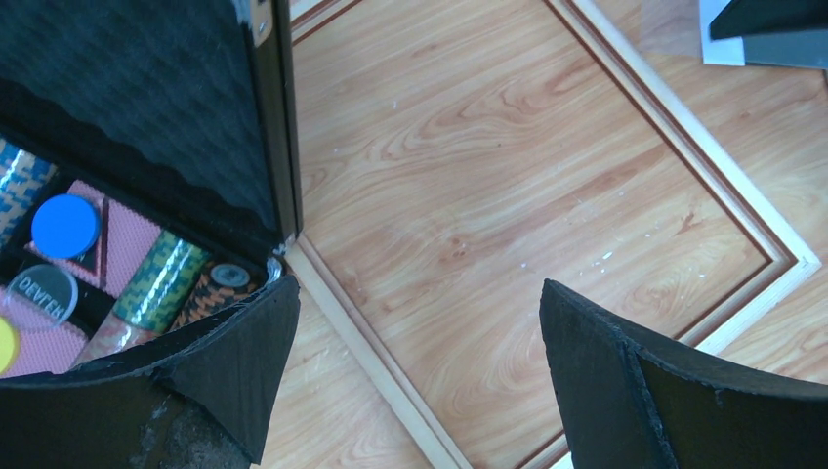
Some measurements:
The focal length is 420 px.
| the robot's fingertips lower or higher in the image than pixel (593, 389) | Higher |
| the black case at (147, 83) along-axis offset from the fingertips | 135 millimeters |
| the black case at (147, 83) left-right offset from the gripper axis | Left by 153 millimeters |
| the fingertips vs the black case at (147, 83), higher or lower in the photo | Lower |
